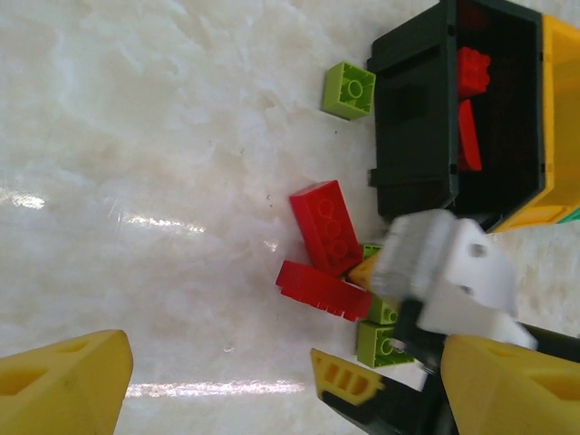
Does the green lego at pixel (349, 88) lie on the left-hand or right-hand side of the gripper?
Answer:
right
Tell me how much farther the gripper must advance to line up with the red lego at pixel (319, 206). I need it in centimeters.
Answer:
16.0
Figure out whether the red lego at pixel (319, 206) lies left or right of the hand.
Answer:
right
What's the vertical misalignment between the gripper heading and the green lego at pixel (349, 88), seen in the wrist cam? I need it in centimeters.
Answer:
up: 4.4
depth of the green lego at pixel (349, 88)
I need it in centimeters.
Answer:
26.2
